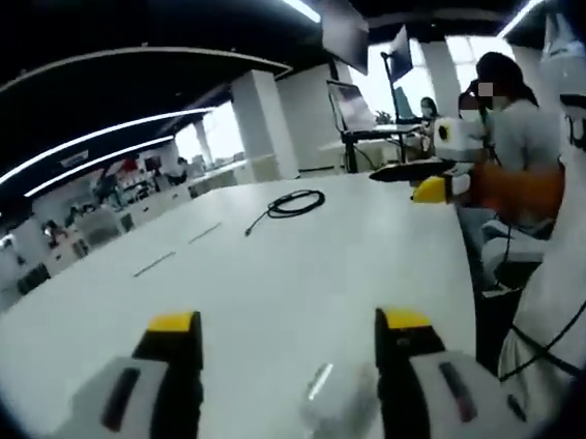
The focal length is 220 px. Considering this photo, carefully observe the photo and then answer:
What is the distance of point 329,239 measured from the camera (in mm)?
376

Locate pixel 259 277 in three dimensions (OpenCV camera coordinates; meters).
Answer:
(-0.050, 0.087, 0.314)

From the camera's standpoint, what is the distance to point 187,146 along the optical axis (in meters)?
5.927

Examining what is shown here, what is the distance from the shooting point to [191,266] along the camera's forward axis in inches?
15.61

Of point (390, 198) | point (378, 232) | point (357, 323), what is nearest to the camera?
point (357, 323)

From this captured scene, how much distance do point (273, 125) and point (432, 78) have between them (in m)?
3.605

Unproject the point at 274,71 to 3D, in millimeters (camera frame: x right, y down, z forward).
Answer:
(-405, -3519, 4343)

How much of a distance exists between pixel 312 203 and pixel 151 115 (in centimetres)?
559.3

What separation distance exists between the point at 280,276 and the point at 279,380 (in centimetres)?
16.6

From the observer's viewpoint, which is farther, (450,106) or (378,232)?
(450,106)

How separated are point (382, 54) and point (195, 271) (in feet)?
6.063

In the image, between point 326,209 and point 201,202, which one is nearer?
point 326,209

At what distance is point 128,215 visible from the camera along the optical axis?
1913 millimetres

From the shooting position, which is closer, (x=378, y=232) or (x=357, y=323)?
(x=357, y=323)

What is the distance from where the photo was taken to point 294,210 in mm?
539

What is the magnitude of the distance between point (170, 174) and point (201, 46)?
217.0cm

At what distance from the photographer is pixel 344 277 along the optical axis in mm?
270

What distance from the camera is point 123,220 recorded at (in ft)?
6.103

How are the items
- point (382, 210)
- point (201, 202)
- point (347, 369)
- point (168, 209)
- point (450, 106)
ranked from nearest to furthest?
point (347, 369) → point (382, 210) → point (201, 202) → point (168, 209) → point (450, 106)

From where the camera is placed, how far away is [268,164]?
4303 mm

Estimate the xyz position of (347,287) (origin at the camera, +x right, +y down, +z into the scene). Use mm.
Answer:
(66, 82, 251)

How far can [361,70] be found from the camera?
91.9cm

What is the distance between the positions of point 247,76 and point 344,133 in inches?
166.14
